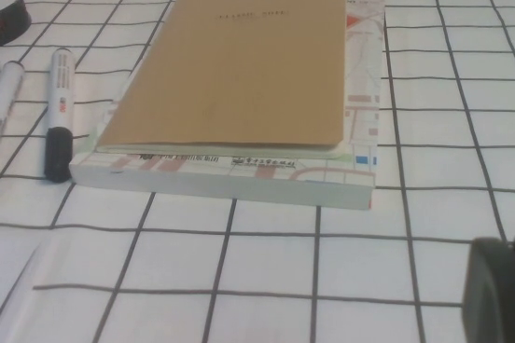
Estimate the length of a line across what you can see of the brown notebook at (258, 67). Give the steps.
Actual size ≈ 14.0 cm
Endpoints: (137, 72), (343, 65)
Size in pixels = sqrt((343 - 137)^2 + (72 - 65)^2) = 206 px
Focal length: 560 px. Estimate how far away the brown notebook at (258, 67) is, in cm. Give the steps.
Depth = focal length * actual size / size in pixels = 560 * 14.0 / 206 = 38.1 cm
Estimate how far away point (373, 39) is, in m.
0.422
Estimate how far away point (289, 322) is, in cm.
26.0
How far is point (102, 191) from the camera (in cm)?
33.0
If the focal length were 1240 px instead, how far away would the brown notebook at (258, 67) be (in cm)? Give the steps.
Depth = focal length * actual size / size in pixels = 1240 * 14.0 / 206 = 84.3 cm
